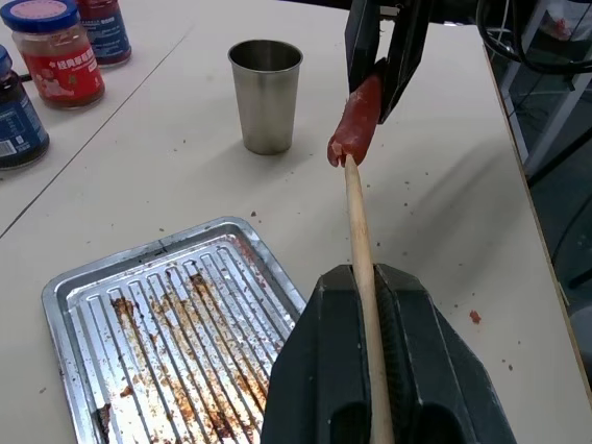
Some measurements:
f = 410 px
Measured from the camera, the farther of the plain steel tumbler cup @ 278,75 and the tray @ 170,328 is the plain steel tumbler cup.
In real life, the plain steel tumbler cup @ 278,75 is about ten centimetres long.
Side to side, the width of the plain steel tumbler cup @ 278,75 is about five centimetres.
The sausage @ 350,140 appears at a camera distance of fifteen centimetres.
